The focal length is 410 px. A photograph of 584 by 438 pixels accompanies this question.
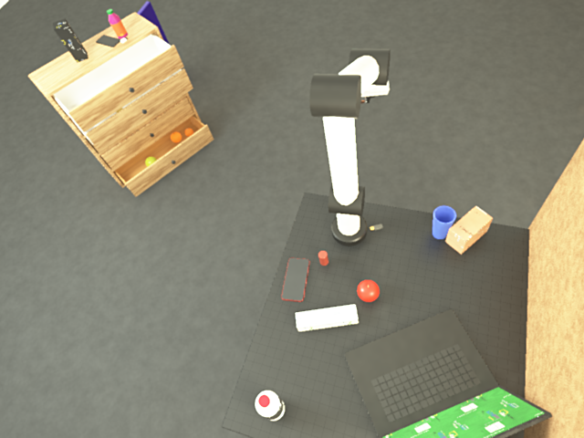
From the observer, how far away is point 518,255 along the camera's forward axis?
1.27 meters

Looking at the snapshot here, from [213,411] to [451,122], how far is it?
2220 mm

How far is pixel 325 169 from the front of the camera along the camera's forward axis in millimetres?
2661

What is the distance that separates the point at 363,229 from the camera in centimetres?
136.4

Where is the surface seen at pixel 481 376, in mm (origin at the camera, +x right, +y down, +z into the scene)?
(502, 418, 1096)

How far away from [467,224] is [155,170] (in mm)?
2093

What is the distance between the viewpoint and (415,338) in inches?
46.26

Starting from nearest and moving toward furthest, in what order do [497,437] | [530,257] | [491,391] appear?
[497,437]
[491,391]
[530,257]

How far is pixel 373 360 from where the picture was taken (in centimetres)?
116.0

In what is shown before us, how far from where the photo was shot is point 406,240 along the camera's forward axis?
4.452 ft

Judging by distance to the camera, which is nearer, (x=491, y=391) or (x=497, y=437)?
(x=497, y=437)

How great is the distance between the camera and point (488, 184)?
2.41 metres

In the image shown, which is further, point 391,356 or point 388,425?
point 391,356

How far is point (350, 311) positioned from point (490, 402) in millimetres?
415

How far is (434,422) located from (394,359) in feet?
0.61

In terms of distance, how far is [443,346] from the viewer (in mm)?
1151

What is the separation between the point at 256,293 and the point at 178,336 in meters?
0.47

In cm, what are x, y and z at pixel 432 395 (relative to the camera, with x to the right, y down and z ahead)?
(37.2, 46.5, 108.9)

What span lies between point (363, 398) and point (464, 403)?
255 millimetres

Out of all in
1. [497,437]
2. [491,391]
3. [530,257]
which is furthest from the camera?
[530,257]

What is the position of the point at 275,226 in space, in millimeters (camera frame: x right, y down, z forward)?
(-101, 47, 2485)

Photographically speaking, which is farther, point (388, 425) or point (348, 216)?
point (348, 216)

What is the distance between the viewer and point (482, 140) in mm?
2586
